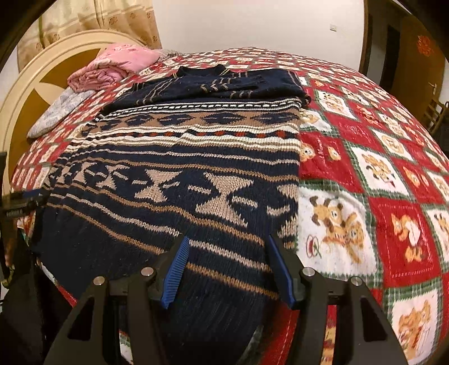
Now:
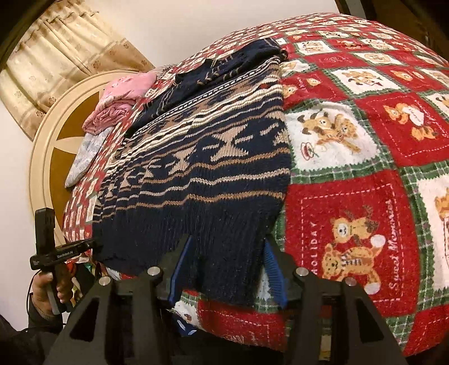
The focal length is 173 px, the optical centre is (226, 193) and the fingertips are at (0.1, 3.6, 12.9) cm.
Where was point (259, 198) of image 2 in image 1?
[252, 295]
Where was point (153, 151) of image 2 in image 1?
[123, 151]
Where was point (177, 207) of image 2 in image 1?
[138, 251]
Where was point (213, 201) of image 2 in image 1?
[191, 269]
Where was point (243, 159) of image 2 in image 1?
[239, 230]
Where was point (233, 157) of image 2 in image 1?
[226, 222]
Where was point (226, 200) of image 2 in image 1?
[209, 277]
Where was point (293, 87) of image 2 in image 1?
[310, 149]
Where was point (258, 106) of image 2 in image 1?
[270, 160]
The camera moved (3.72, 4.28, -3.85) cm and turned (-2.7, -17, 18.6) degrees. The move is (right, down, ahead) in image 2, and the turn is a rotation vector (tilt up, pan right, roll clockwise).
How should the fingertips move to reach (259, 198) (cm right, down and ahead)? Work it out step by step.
Match in image 1: (252, 295)
Lens distortion: large, but it has little effect on this depth
With the camera's turn undone = (252, 295) rotated by (2.7, 17, -18.6) degrees = (341, 273)
Disparity in x = 341 − 259 = 82 px
Pixels from centre = 341 − 226 = 115 px
Depth = (focal length × move right − pixels from centre × move ahead) ÷ disparity = (173 × 3.72 − 115 × (-3.85)) ÷ 82 = (643.56 − (-442.75)) ÷ 82 = 1086.31 ÷ 82 = 13.2 cm
Right of the camera = (x − centre x) × depth ÷ focal length = (259 − 226) × 13.2 ÷ 173 = 2.5 cm
Down from the camera = (y − centre y) × depth ÷ focal length = (198 − 193) × 13.2 ÷ 173 = 0.4 cm
From the fingertips = (right, down, depth) − fingertips = (2.5, 0.4, 13.2) − (0.1, 3.6, 12.9) = (2.4, -3.2, 0.3) cm
Between the fingers? no
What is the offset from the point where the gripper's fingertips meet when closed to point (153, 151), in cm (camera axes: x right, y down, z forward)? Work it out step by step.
Match in image 1: (123, 151)
Lens distortion: too large to triangulate
Depth ≈ 27.7 cm
Right of the camera ≈ -12.8 cm
Down from the camera ≈ -7.3 cm
From the fingertips = (right, down, depth) − fingertips = (-12.8, -7.3, 27.7) − (0.1, 3.6, 12.9) = (-12.9, -10.9, 14.8) cm
Between the fingers? no
